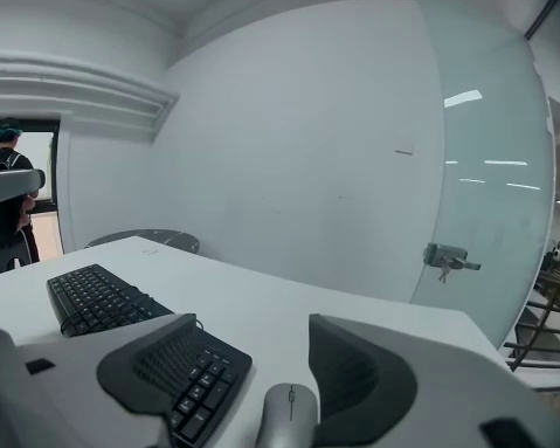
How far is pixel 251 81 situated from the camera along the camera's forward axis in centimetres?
106.8

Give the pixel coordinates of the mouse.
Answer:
(287, 426)

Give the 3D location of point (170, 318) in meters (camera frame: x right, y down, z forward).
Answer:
(-0.054, 0.049, 0.072)

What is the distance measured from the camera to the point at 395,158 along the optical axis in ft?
2.697

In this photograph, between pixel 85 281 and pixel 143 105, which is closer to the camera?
pixel 85 281

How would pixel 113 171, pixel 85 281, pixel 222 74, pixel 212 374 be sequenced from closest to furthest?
pixel 212 374
pixel 85 281
pixel 222 74
pixel 113 171

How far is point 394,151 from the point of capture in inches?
32.24

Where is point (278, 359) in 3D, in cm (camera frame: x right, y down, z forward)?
(0.5, 20.2, 22.7)

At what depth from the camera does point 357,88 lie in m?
0.830

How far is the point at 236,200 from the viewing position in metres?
1.258

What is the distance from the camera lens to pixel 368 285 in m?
0.949

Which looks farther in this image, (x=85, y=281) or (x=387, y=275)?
(x=387, y=275)

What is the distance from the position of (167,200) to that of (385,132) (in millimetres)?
1926

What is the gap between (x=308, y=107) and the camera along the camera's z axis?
0.958 metres

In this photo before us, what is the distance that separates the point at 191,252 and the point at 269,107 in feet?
3.556

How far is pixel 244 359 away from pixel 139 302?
0.668 feet

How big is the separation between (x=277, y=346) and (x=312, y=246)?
84.0 cm

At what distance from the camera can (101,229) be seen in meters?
1.326
